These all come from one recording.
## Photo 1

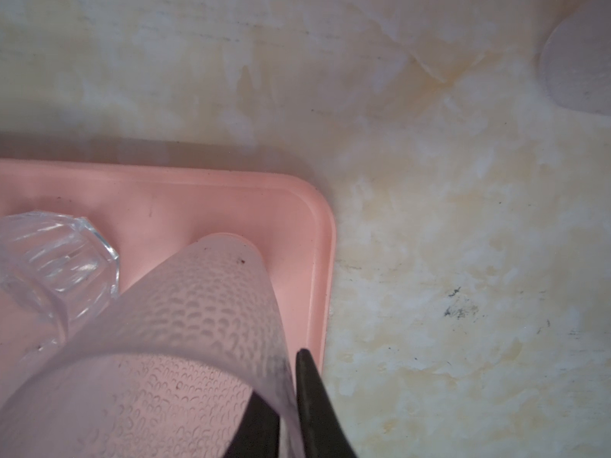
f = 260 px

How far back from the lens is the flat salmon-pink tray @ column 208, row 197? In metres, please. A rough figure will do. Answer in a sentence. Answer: The flat salmon-pink tray @ column 208, row 197 sits about 0.14 meters away.
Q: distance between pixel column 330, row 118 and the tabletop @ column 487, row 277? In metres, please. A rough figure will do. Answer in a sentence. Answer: The distance is about 0.16 meters.
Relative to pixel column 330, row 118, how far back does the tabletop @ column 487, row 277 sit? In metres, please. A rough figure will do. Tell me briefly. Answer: 0.05 meters farther.
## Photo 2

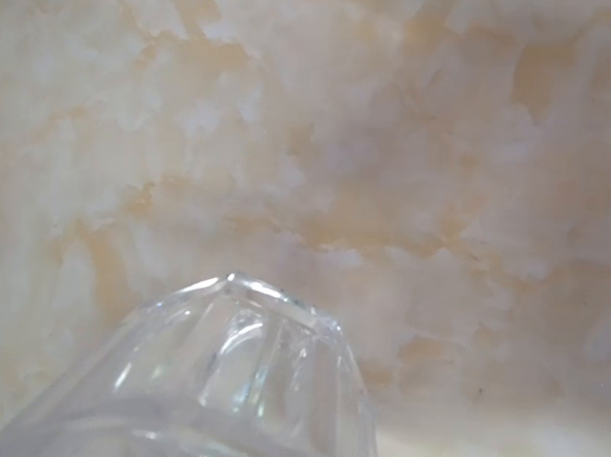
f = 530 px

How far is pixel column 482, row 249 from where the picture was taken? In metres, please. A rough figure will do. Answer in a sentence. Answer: It's about 0.14 meters away.
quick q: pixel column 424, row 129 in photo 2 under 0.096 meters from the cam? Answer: No.
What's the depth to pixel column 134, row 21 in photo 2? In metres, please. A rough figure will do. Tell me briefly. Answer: Estimated at 0.23 meters.
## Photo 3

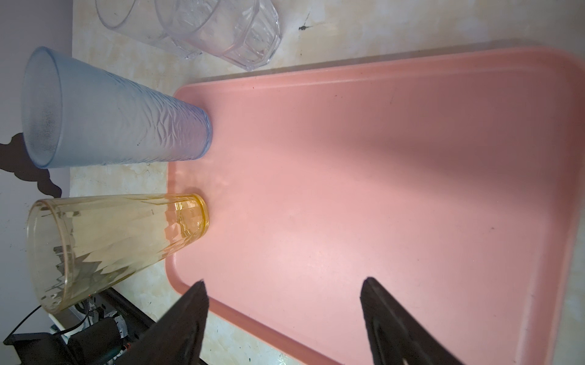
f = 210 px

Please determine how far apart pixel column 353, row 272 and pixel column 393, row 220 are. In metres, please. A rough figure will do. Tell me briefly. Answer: 0.06 meters
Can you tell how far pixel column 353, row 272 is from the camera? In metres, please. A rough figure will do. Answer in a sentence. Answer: The depth is 0.19 meters.
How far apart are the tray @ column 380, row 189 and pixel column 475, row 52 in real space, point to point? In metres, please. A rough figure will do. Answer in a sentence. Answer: The distance is about 0.11 meters.
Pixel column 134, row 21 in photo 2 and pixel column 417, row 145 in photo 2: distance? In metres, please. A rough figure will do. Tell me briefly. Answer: 0.14 meters
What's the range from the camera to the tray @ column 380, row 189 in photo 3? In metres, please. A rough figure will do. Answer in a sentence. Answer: The depth is 0.18 meters.
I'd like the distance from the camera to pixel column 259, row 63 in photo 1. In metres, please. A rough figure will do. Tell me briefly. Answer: Looks like 0.13 meters.
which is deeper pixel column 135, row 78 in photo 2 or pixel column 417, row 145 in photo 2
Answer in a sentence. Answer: The more distant is pixel column 135, row 78 in photo 2.
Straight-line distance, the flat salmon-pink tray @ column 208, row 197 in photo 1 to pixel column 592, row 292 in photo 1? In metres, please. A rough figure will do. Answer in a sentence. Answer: My estimate is 0.29 meters.
